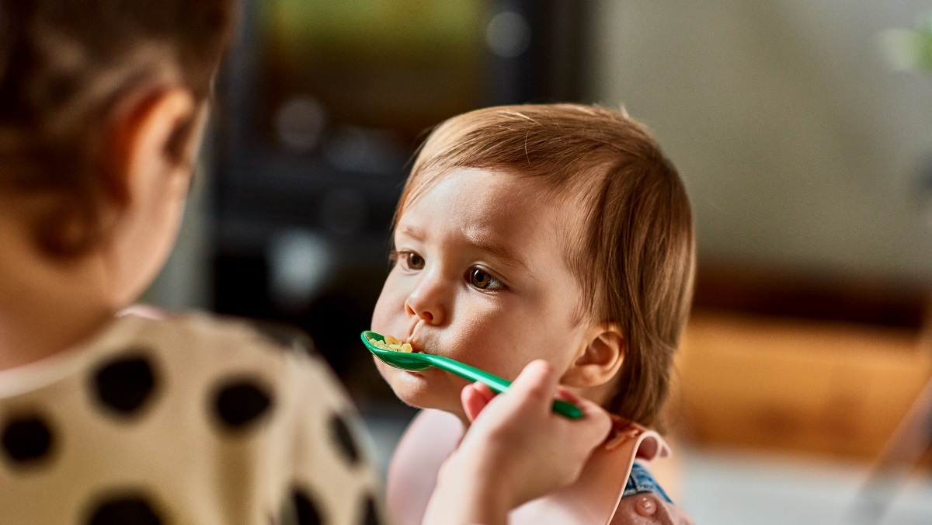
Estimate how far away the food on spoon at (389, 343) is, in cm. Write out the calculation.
Edges: (367, 340), (412, 347)
Real span across the view ~ 2.4 cm
Apparent span = sqrt((412 - 367)**2 + (347 - 340)**2) = 46 px
Focal length ~ 3160 px
Distance = focal length * real span / apparent span = 3160 * 2.4 / 46 = 164.9 cm
